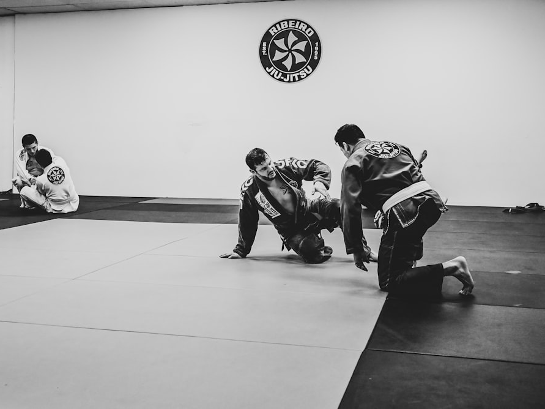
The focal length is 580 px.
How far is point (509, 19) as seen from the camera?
31.4ft

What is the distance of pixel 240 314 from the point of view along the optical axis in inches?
141

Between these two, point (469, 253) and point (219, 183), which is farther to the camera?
point (219, 183)

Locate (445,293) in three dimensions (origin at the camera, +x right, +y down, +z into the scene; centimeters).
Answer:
(122, 63, 406)

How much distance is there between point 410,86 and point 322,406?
845 centimetres

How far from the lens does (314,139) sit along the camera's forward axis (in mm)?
10404

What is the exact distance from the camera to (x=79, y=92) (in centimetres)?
1150

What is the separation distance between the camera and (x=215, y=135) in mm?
10883

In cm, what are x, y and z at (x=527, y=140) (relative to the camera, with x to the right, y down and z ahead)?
(425, -107, 962)

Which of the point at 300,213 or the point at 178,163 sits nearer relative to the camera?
the point at 300,213

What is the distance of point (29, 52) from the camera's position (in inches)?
462

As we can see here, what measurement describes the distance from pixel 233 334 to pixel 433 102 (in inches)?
305

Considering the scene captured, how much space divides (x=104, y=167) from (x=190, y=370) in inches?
370

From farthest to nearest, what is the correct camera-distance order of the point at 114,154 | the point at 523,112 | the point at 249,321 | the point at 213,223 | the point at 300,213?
the point at 114,154
the point at 523,112
the point at 213,223
the point at 300,213
the point at 249,321

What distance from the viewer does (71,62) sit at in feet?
37.7

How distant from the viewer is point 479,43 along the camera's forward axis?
9.66 metres

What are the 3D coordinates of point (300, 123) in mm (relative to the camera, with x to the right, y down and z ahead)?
(500, -1471, 10449)

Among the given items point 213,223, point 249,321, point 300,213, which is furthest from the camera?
point 213,223

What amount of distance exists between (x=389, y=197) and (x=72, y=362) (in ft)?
7.74

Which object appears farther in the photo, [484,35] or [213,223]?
[484,35]

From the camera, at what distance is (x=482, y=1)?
31.5 ft

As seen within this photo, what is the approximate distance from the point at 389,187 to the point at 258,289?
1.20 meters

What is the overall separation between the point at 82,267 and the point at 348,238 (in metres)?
2.40
